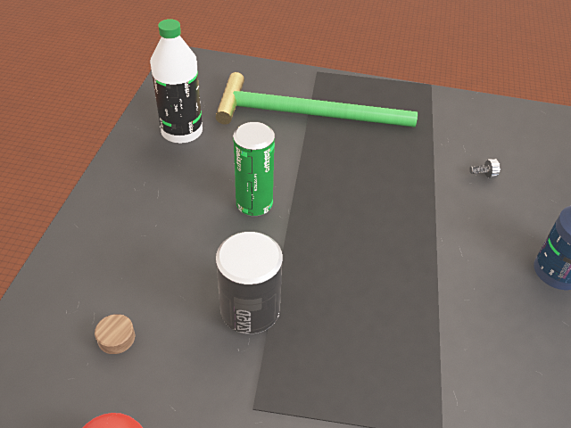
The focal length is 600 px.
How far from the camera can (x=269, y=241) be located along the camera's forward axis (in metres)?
0.683

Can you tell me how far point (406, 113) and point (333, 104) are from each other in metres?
0.120

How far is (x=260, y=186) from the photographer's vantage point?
2.668 ft

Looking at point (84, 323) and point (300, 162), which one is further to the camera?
point (300, 162)

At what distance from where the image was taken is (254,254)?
2.197 feet

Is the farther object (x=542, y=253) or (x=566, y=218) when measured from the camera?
(x=542, y=253)

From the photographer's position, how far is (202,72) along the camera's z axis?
1.090 metres

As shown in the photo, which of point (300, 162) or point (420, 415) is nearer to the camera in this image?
point (420, 415)

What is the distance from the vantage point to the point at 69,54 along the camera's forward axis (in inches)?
99.13

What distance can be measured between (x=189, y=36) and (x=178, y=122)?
1.849 meters

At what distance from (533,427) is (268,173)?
43.7 cm

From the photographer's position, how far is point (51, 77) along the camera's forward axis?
2409mm

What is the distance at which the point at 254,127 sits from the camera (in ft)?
2.573

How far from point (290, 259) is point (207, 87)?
406 millimetres

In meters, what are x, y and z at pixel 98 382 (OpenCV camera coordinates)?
(-0.211, 0.191, 0.681)

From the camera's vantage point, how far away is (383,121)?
0.993 metres

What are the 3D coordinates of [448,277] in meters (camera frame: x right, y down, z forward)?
(0.215, 0.084, 0.797)

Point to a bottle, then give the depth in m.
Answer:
[176,86], 0.880 m

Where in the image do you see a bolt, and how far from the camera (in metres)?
[487,168], 0.916 metres

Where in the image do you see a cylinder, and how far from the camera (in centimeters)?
(114, 333), 70.1 centimeters

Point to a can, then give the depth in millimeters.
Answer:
(249, 282), 647 millimeters
